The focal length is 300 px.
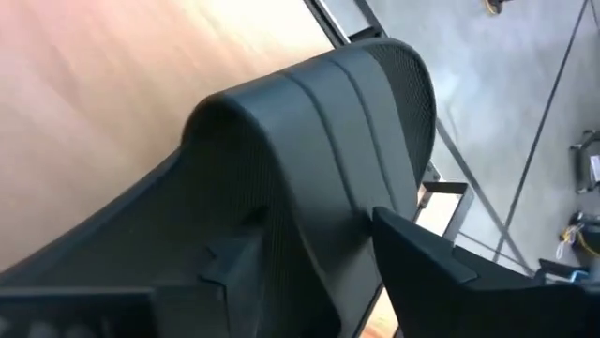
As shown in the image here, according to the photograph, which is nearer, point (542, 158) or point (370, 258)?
point (370, 258)

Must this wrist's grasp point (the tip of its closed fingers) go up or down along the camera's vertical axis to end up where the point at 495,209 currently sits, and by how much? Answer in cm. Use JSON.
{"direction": "down", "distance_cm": 31.4}

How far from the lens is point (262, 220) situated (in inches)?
3.80

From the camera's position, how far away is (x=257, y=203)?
0.103m

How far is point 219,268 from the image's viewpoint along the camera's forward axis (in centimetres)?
6.6

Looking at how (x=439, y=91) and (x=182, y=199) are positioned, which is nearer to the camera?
(x=182, y=199)

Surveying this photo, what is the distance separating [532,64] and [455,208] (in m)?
3.591

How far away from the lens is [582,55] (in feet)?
11.915

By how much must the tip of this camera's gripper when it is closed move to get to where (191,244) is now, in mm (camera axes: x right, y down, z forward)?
(-49, 9, 1)

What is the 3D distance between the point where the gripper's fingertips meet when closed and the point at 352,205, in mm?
10

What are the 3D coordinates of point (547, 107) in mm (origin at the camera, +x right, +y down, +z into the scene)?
(2530, -620, 3094)

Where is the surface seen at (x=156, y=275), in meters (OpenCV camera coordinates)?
(-0.049, 0.037, 0.106)

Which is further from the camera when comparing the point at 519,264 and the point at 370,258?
the point at 519,264

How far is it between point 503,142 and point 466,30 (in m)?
0.979

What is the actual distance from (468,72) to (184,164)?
2.665 m

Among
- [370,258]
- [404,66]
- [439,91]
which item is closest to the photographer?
[370,258]

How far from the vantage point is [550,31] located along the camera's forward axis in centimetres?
314.9

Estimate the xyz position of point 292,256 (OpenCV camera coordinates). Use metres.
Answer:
(-0.002, 0.030, 0.104)

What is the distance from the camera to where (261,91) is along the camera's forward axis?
9.4cm

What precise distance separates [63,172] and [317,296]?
99mm

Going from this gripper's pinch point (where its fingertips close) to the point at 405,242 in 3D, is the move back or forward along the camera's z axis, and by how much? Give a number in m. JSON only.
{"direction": "back", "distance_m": 0.030}

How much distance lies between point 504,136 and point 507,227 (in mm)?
771

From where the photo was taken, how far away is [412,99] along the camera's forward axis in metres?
0.166

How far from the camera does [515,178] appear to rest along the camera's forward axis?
2670 millimetres

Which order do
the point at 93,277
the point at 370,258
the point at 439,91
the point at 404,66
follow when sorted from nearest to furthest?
the point at 93,277 < the point at 370,258 < the point at 404,66 < the point at 439,91

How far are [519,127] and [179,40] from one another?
3.330 meters

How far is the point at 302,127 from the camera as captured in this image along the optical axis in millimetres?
96
